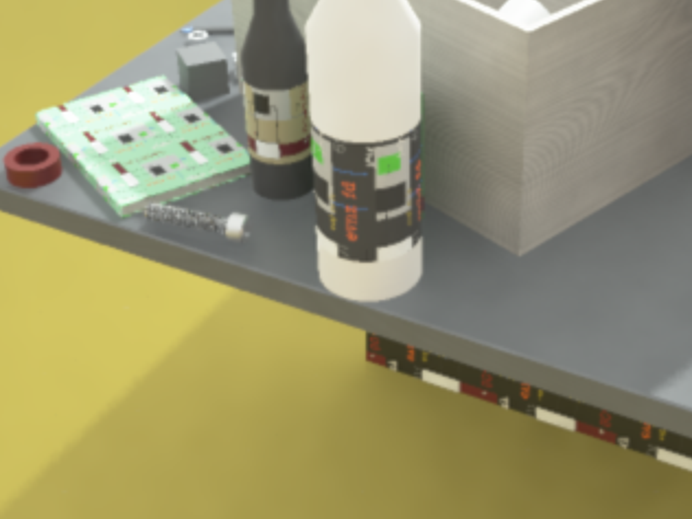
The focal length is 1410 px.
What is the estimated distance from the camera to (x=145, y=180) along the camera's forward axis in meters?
1.323

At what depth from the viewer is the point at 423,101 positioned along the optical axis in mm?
1242

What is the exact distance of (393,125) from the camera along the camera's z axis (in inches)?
42.95

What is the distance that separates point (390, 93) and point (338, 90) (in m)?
0.040

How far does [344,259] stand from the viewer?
1166 mm

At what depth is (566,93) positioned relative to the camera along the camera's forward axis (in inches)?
46.01

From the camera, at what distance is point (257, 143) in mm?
1285

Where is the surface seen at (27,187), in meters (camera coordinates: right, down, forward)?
(-0.292, -0.068, 1.343)

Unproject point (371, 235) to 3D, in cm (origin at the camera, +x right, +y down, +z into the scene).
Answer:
(2.1, -2.0, 114.5)

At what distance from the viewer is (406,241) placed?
1164 mm

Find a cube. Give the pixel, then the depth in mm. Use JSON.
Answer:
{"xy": [202, 71], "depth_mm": 1453}

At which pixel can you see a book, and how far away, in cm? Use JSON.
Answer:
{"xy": [145, 145], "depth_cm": 137.4}

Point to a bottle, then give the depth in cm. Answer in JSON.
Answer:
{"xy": [366, 125], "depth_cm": 108.5}

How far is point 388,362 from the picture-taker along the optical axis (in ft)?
7.612
